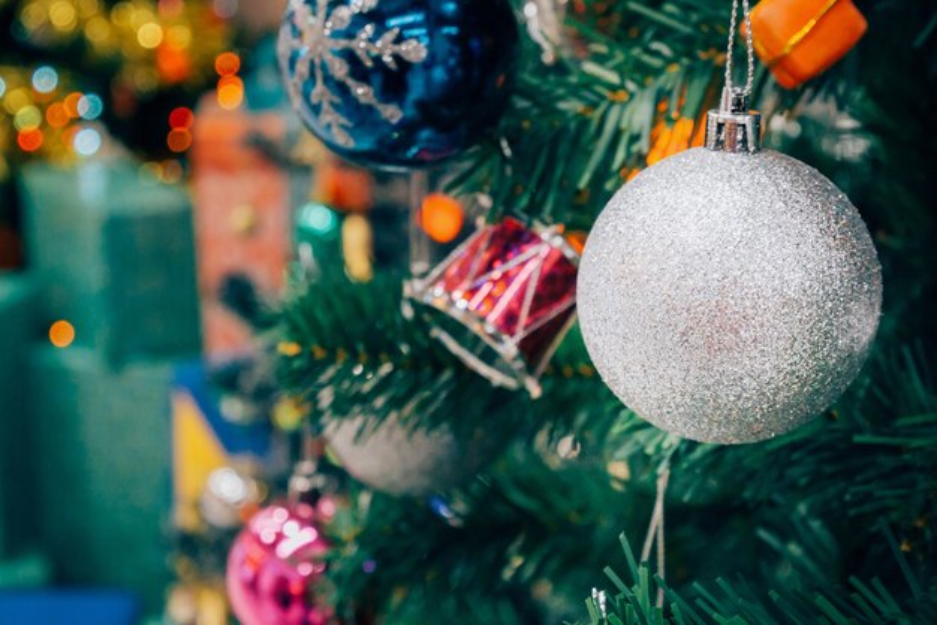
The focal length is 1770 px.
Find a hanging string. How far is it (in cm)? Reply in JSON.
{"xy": [657, 525], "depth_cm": 43.2}
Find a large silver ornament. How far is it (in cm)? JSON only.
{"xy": [728, 290], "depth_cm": 35.5}
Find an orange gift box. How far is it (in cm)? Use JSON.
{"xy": [237, 214], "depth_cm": 102.5}
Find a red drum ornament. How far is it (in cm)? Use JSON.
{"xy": [503, 301], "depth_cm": 45.3}
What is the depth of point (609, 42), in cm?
44.8
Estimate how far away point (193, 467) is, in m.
1.037
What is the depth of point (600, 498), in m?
0.505
